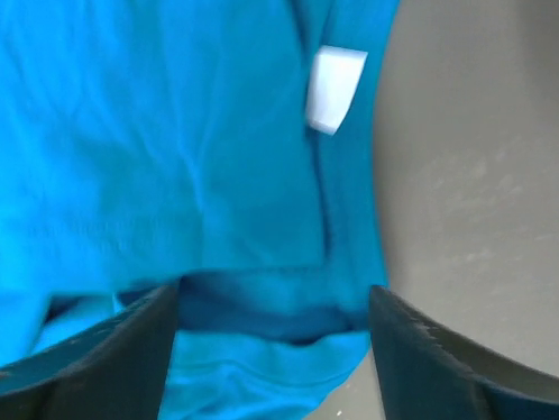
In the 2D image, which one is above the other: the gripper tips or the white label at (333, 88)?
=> the white label at (333, 88)
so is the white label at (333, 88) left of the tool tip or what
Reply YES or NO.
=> NO
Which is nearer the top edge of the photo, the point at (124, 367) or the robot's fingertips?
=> the robot's fingertips
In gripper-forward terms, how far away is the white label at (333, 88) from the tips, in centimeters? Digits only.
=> 6.1
